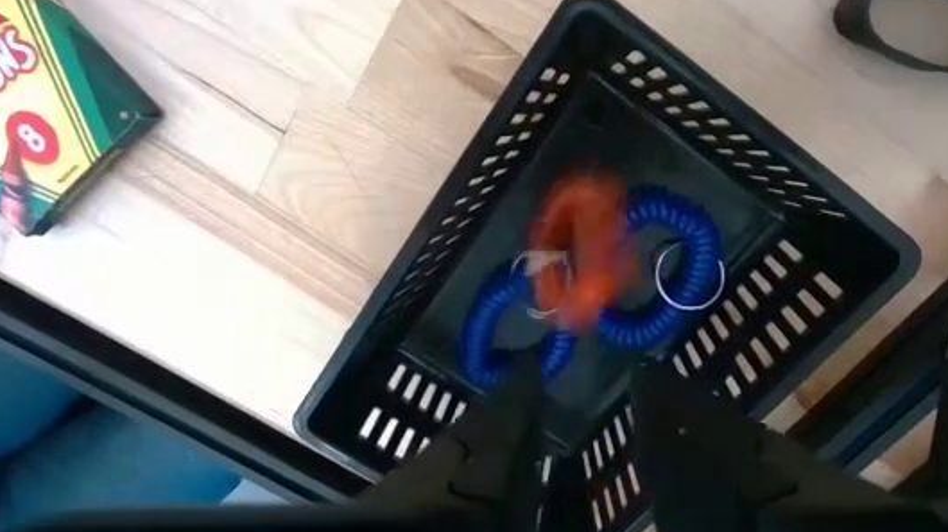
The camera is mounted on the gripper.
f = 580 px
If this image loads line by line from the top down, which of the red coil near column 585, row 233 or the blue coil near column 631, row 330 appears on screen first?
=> the red coil
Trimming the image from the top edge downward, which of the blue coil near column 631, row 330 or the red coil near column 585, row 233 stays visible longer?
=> the blue coil
